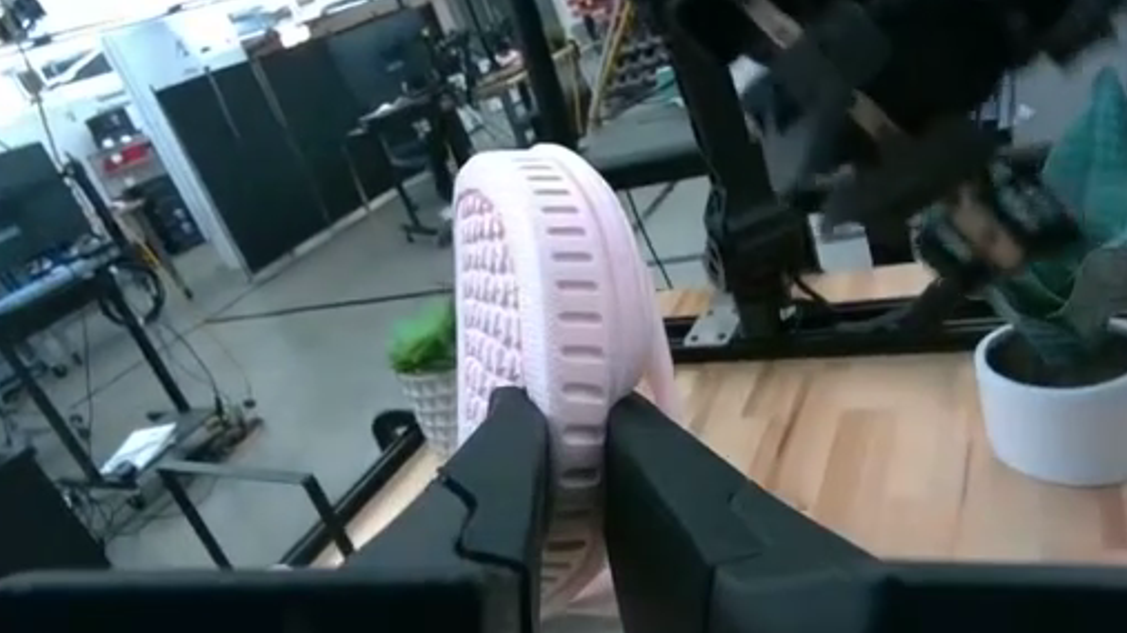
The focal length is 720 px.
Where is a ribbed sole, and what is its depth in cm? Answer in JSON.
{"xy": [530, 269], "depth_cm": 10.3}
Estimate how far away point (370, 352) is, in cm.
359.5
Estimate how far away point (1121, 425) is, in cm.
44.0
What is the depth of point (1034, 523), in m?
0.459
